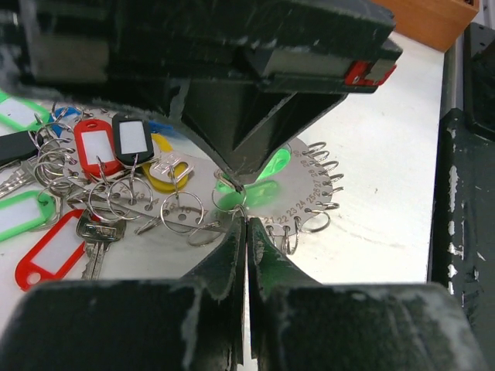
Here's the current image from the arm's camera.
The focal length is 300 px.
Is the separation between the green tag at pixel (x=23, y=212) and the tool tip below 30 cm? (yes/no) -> Yes
